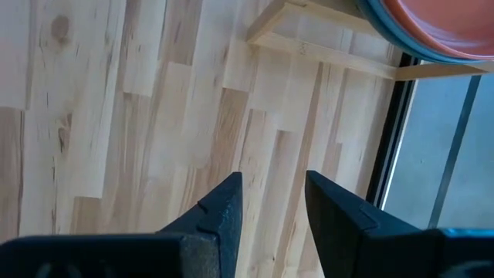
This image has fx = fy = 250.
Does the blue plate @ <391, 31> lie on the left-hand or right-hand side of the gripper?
Right.

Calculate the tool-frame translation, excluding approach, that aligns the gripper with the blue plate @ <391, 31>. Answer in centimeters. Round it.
Right 8 centimeters and up 7 centimeters.

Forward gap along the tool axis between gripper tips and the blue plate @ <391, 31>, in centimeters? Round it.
8 centimeters.

